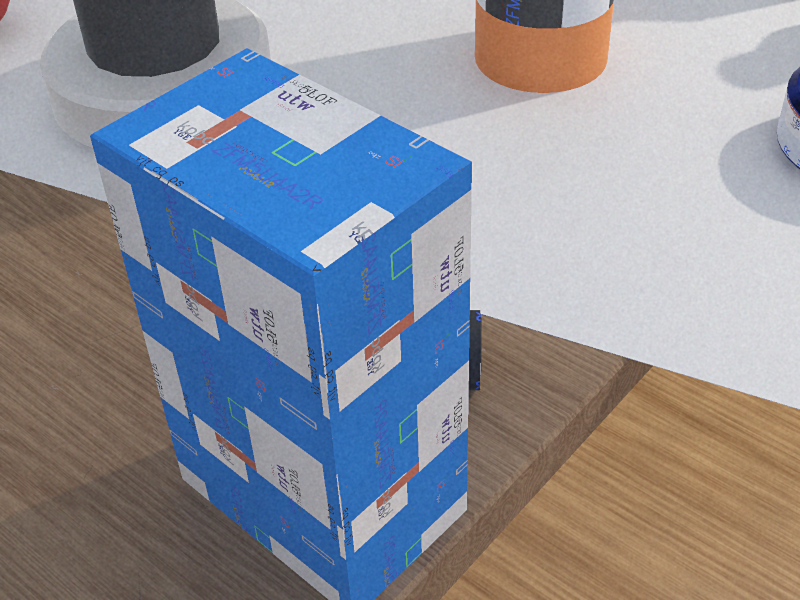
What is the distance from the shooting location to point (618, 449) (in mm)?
1318

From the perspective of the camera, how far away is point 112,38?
57.0cm

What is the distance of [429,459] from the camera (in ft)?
1.25

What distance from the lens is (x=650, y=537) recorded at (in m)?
1.23

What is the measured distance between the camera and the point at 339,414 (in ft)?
1.05

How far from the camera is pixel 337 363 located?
1.010 feet

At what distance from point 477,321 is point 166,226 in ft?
0.53

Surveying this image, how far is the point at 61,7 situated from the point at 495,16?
28.5 cm

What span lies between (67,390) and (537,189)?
0.24m

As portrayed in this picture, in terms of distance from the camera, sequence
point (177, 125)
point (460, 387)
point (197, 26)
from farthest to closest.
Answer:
point (197, 26)
point (460, 387)
point (177, 125)

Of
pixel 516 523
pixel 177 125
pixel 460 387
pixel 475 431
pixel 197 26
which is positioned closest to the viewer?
pixel 177 125

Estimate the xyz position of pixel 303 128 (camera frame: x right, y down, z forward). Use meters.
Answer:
(-0.028, -0.049, 0.325)

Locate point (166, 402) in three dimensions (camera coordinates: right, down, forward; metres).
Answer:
(-0.084, 0.037, 0.405)

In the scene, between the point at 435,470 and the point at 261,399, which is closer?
the point at 261,399

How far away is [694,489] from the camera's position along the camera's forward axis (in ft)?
4.18

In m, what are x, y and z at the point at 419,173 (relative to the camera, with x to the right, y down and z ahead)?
(0.005, -0.034, 0.308)

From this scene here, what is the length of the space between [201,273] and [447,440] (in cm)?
10.9

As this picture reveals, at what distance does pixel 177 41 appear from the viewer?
0.58 meters

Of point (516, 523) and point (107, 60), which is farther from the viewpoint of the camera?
point (516, 523)

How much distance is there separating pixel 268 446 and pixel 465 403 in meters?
0.07

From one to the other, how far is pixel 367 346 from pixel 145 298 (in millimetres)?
89

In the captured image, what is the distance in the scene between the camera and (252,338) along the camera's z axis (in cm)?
32.5
